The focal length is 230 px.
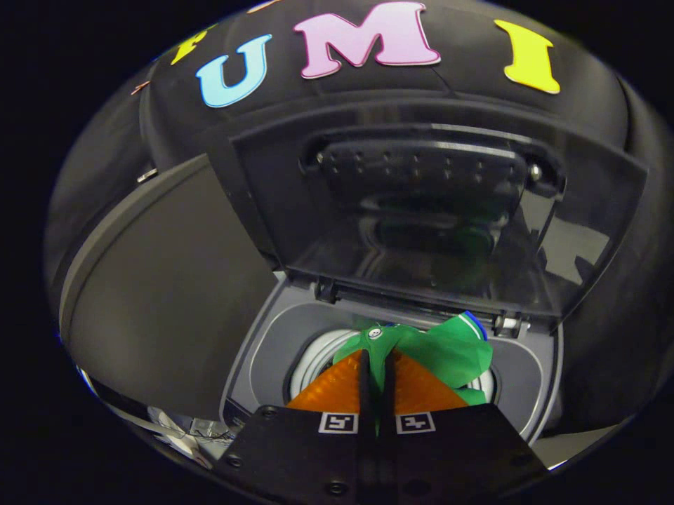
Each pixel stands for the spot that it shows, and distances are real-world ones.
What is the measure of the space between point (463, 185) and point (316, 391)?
0.539 ft

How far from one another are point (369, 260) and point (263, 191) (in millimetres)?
143

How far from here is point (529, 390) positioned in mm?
136

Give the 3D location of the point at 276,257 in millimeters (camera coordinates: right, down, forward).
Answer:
(-88, 8, 327)

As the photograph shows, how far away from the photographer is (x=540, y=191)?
0.101m

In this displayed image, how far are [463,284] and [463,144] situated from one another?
150mm

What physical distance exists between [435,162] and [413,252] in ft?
0.324

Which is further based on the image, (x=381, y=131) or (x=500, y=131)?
(x=381, y=131)

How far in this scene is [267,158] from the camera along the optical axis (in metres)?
0.197

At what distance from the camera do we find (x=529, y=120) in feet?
0.245

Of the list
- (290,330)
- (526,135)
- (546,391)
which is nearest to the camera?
(526,135)

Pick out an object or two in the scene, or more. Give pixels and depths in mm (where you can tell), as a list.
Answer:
- green garment (448, 351)
- washing machine (262, 351): 276 mm

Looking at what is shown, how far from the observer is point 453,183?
0.134 m

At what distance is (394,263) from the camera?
0.724 feet

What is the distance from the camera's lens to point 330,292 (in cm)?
30.5

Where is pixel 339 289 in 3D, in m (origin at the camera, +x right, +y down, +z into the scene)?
(0.002, 0.057, 0.309)

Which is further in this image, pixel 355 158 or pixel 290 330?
pixel 290 330

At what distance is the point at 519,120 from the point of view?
0.258 feet
